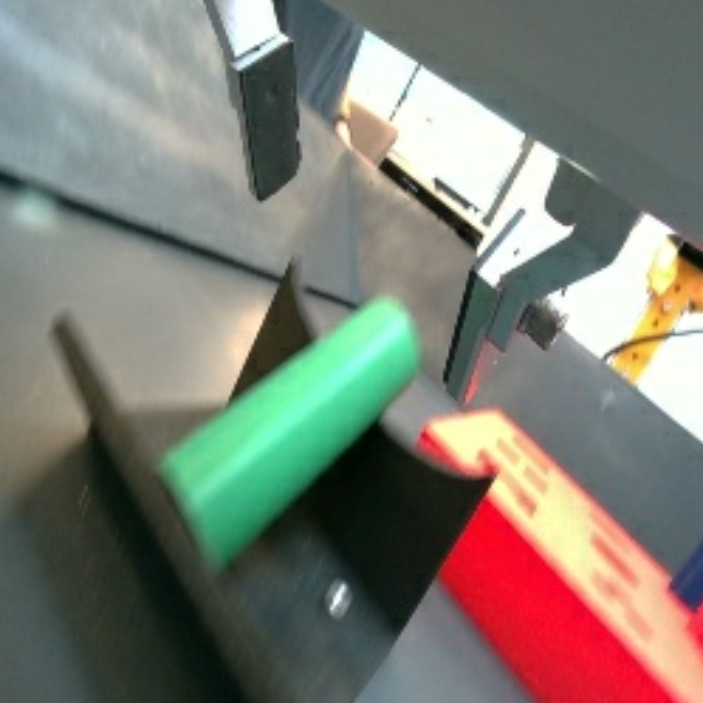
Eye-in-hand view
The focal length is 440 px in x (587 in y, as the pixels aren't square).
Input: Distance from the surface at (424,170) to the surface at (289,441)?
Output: about 2491 mm
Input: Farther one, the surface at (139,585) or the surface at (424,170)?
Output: the surface at (424,170)
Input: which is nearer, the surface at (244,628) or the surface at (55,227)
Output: the surface at (244,628)
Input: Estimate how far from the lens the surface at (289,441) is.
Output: about 141 mm
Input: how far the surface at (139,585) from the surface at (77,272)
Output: about 164 mm
